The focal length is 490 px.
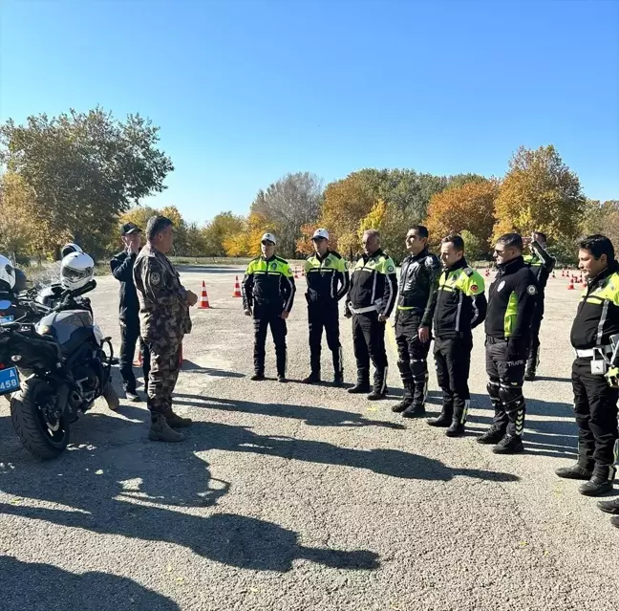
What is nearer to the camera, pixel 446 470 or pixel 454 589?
pixel 454 589

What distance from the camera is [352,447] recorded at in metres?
4.70

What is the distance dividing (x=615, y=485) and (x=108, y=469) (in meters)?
4.20

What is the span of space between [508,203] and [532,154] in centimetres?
493

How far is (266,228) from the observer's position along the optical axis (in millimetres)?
67812

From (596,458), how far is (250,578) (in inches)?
111

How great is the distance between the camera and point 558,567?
2930 millimetres

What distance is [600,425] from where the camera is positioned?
3.80 metres

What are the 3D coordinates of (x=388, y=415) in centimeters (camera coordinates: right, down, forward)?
(90, 125, 563)

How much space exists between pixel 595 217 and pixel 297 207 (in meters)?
36.7

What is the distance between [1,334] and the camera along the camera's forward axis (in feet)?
13.5

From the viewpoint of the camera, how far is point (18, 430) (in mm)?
4199

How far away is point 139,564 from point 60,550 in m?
0.57

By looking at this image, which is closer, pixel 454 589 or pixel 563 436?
pixel 454 589

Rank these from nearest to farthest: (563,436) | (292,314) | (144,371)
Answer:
(563,436) → (144,371) → (292,314)

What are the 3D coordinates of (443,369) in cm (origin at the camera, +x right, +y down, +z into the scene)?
(141, 67, 518)

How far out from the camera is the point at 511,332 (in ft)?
14.7

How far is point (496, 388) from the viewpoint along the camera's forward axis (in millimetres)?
4773

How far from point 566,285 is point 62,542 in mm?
27179

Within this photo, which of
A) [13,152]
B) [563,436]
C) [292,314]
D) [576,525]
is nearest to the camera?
[576,525]

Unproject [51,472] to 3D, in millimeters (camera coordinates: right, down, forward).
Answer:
(-2167, 1402, 4137)

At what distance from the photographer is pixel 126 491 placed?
151 inches
